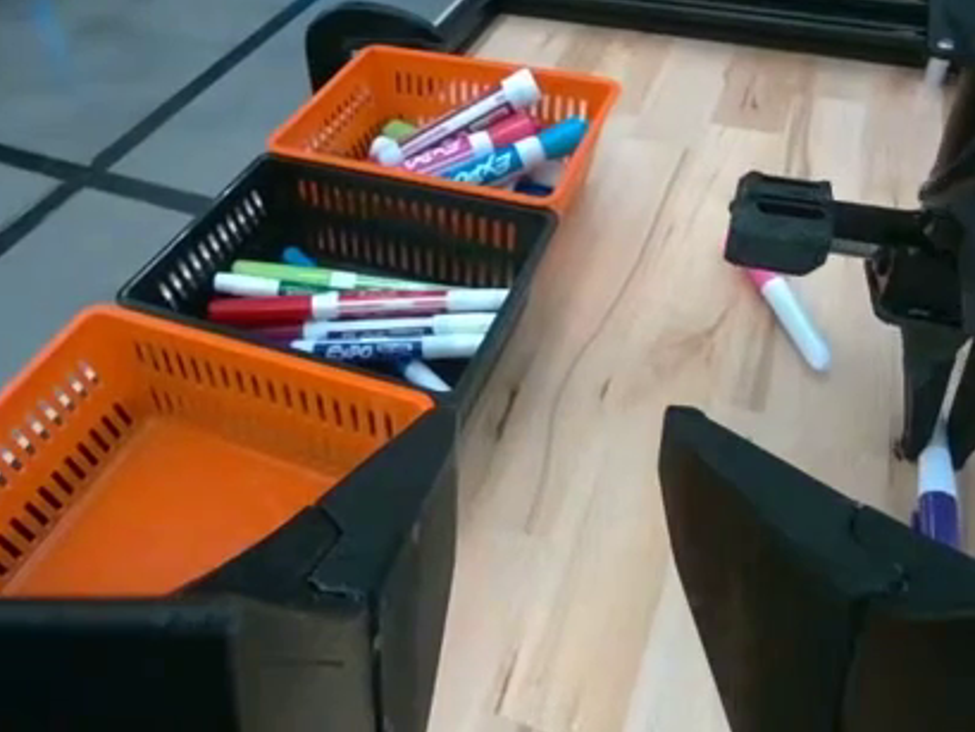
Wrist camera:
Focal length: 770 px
### If this photo were cropped to just its right half, would most of the pink marker at (814, 351) survive the crop?
yes

### If only the left half of the picture were kept, would the pink marker at (814, 351) be cropped out?
yes

### Would cropping away the right half of this picture keep the part of the orange bin at (168, 435) in view?
yes

